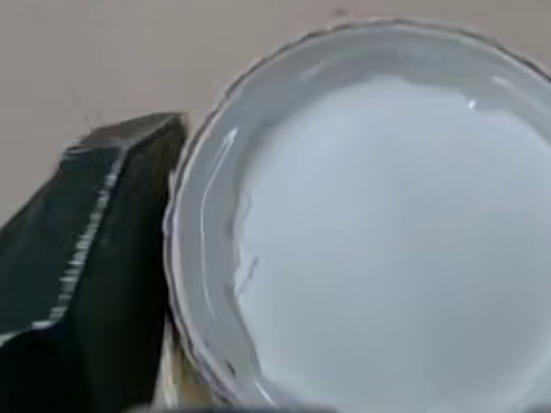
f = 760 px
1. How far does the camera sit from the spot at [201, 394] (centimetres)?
Judging by eye, the spot at [201, 394] is 8.0 cm from the camera.
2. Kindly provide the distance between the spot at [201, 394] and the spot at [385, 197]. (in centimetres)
The distance of the spot at [201, 394] from the spot at [385, 197] is about 2.8 cm.
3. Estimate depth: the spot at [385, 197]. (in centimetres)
The camera is separated from the spot at [385, 197] by 8.3 cm.
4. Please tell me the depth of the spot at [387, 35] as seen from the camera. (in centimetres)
Along the camera's viewing axis, the spot at [387, 35] is 8.6 cm out.
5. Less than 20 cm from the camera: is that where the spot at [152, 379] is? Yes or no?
yes
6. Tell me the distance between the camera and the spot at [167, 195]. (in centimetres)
Looking through the camera, the spot at [167, 195] is about 9.3 cm away.
